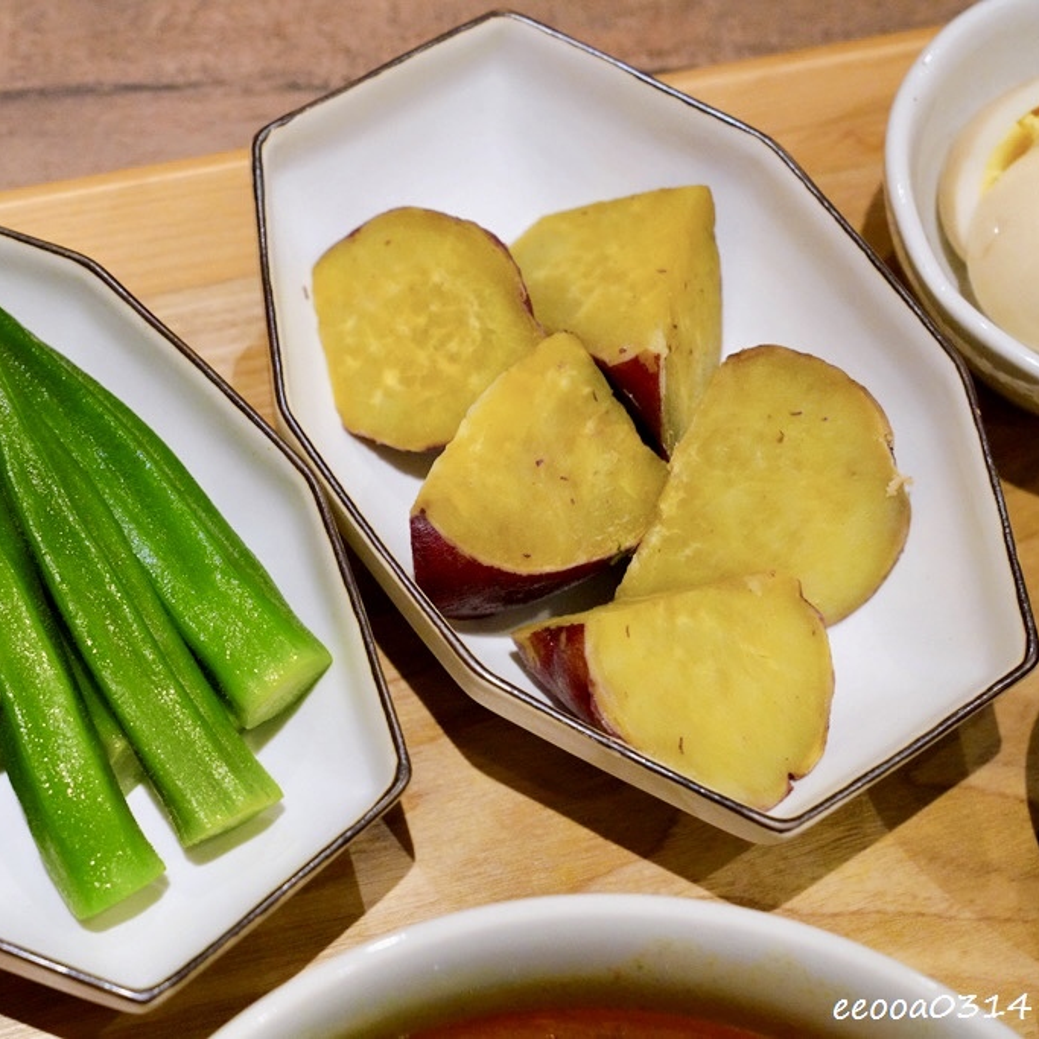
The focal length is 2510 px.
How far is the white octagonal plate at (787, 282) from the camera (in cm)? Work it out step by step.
Opposite edges: (371, 73), (892, 771)
Actual size ≈ 15.7 cm
Size in pixels = √((892 − 371)² + (771 − 73)²) = 871 px
Depth = focal length × actual size / size in pixels = 2510 × 15.7 / 871 = 45.2 cm
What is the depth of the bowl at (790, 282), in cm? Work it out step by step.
Opposite edges: (378, 67), (900, 767)
Actual size ≈ 15.8 cm
Size in pixels = √((900 − 378)² + (767 − 67)²) = 873 px
Depth = focal length × actual size / size in pixels = 2510 × 15.8 / 873 = 45.4 cm
